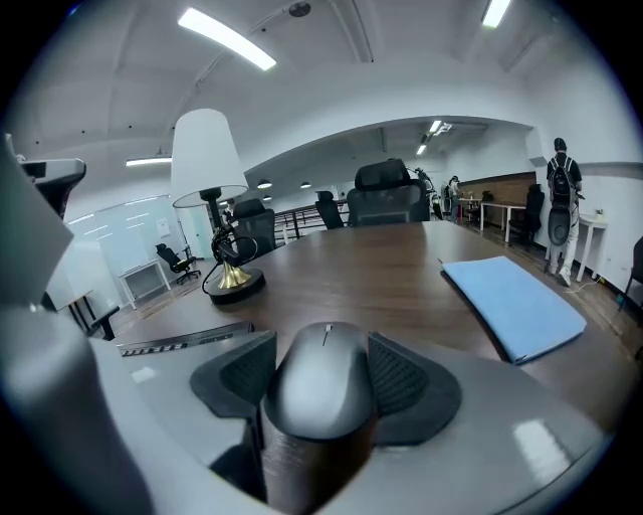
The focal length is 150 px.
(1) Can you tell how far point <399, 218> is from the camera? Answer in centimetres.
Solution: 91.7 cm
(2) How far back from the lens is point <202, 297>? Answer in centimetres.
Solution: 31.1 cm
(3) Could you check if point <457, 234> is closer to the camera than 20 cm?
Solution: no
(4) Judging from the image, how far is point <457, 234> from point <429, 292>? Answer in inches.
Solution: 16.7 in
